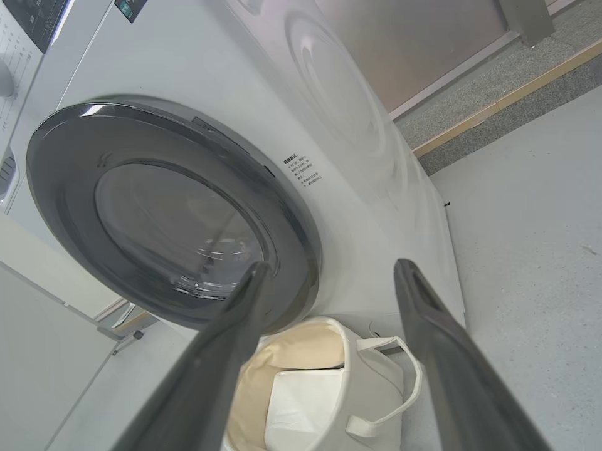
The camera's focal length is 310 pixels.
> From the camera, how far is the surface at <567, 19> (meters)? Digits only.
0.889
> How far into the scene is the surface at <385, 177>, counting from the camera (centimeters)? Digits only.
54.0
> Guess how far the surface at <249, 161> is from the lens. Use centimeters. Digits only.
38.9
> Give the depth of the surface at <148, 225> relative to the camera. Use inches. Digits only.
24.2
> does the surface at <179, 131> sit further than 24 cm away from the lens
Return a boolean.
True
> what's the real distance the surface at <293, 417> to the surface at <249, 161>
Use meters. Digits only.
0.519
